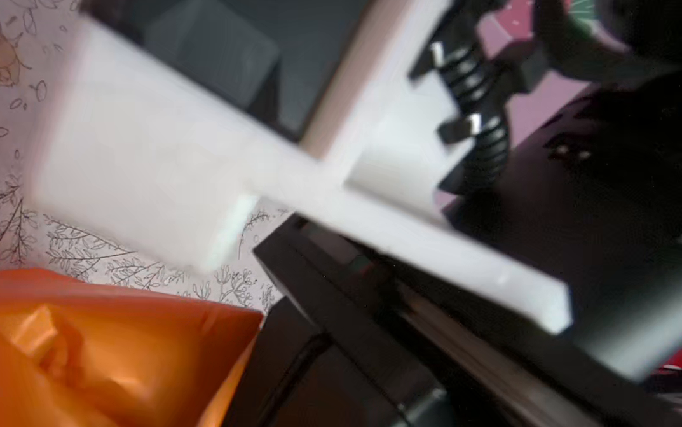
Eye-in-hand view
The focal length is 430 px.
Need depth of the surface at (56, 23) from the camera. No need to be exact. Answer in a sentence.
Judging by eye, the surface at (56, 23) is 20cm from the camera.

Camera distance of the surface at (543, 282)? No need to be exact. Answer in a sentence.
From where the picture was taken, the surface at (543, 282) is about 9cm away.

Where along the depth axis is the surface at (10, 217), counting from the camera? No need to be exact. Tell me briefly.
The surface at (10, 217) is at a depth of 17cm.

